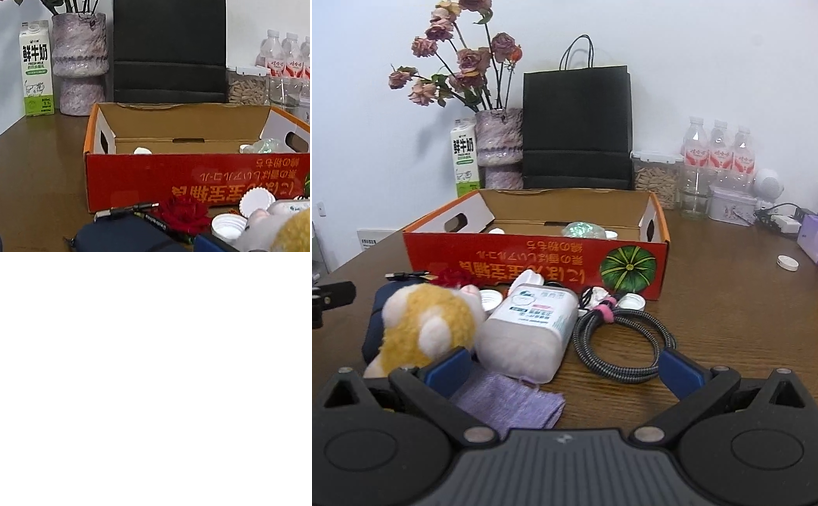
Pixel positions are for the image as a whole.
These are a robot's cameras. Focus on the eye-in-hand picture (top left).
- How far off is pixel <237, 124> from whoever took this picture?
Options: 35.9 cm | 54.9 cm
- 54.9 cm
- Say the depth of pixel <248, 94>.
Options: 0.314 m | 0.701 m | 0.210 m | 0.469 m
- 0.701 m
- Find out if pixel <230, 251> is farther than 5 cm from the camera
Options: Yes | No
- Yes
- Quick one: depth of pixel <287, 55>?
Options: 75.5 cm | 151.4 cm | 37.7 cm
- 75.5 cm
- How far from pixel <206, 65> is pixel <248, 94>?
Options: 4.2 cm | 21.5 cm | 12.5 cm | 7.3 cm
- 12.5 cm
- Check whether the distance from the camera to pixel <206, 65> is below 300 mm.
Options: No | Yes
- No
